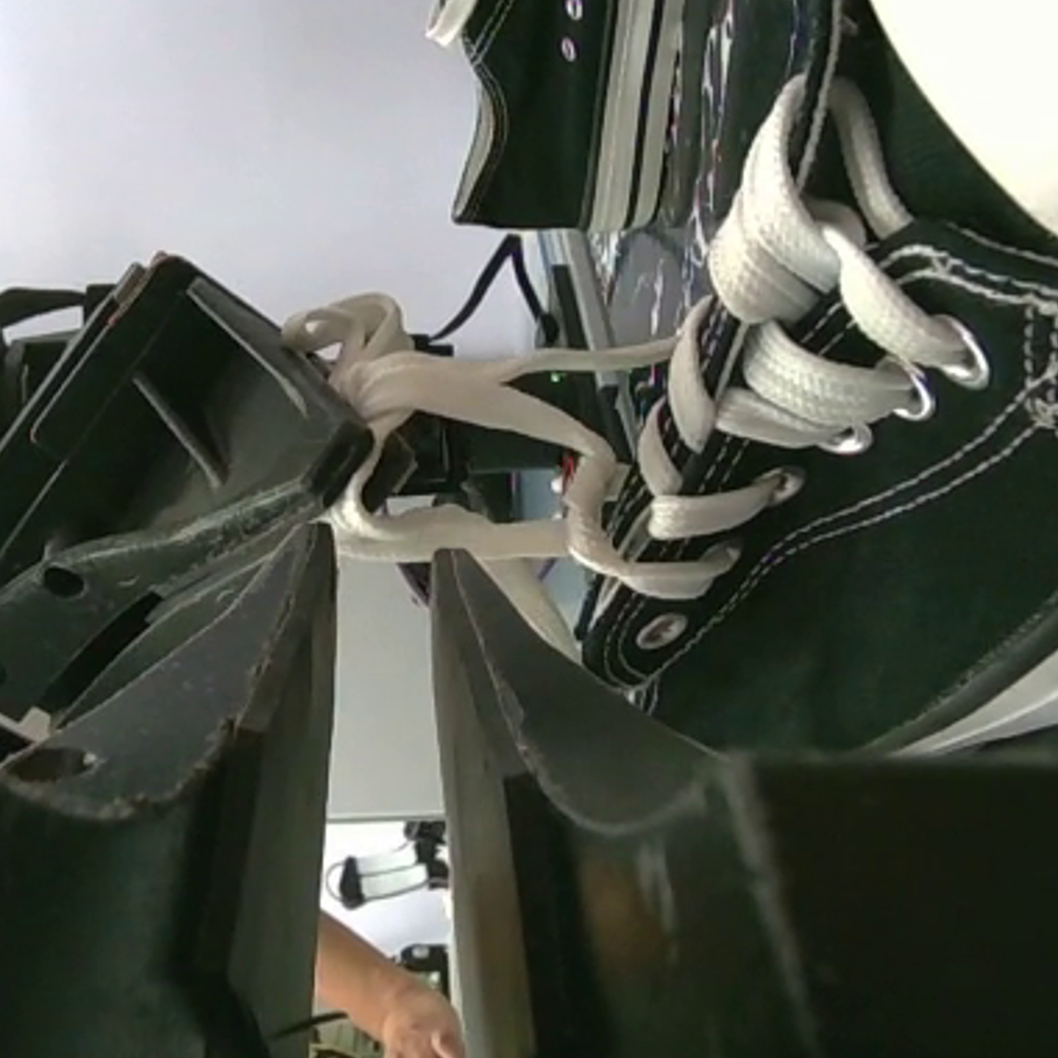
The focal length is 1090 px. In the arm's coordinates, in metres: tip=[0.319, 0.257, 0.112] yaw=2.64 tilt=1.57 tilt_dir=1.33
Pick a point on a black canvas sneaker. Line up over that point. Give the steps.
Black canvas sneaker: pixel (939, 505)
Spot straight below the gripper: (912, 553)
Offset right in the picture ≈ -0.011 m (measured in the arm's xy plane; from this camera angle, the point appears right of the landing spot)
Offset up in the picture ≈ -0.004 m
Picture right, in the arm's axes = (cos(yaw), sin(yaw)) = (cos(2.64), sin(2.64)) = (-0.877, 0.481)
Picture up, in the arm's axes = (-sin(yaw), cos(yaw)) = (-0.481, -0.877)
Move = offset right · picture right + offset up · picture up = -0.011 · (-0.877, 0.481) + (-0.004) · (-0.481, -0.877) = (0.012, -0.002) m
Target = tip + move = (0.319, 0.257) + (0.012, -0.002) = (0.331, 0.255) m
Length of the move = √(0.012² + (-0.002)²) = 0.012 m
Lined up already (within 0.02 m)? 0.012 < 0.02, so yes
